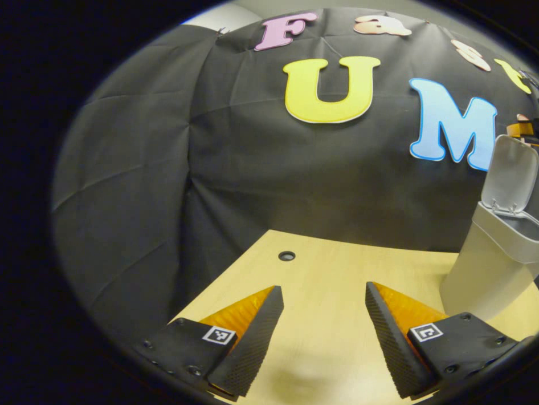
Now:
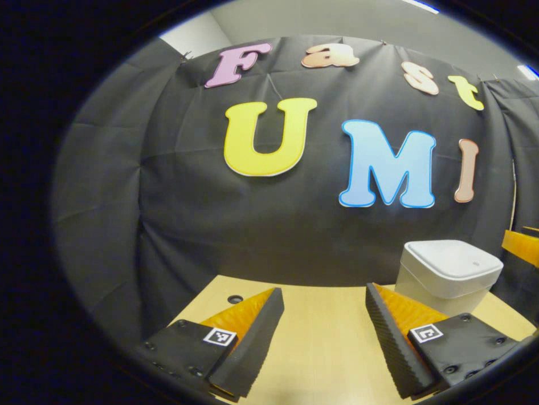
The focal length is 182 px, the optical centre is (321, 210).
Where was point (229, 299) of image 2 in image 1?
[280, 256]
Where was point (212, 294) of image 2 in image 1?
[259, 252]
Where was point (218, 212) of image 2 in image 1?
[278, 161]
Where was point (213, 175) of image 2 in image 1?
[274, 124]
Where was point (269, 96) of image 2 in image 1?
[328, 54]
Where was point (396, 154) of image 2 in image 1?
[463, 114]
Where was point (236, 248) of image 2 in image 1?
[295, 200]
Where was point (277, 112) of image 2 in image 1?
[340, 67]
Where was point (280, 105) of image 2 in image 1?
[341, 61]
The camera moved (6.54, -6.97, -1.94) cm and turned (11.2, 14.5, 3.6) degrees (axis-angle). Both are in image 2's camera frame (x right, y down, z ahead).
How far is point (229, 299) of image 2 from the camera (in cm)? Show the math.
In image 1: (280, 256)
Lens distortion: too large to triangulate
Depth by eye ≈ 50.8 cm
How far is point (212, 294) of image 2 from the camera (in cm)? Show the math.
In image 1: (259, 252)
Lens distortion: too large to triangulate
Depth by eye ≈ 50.7 cm
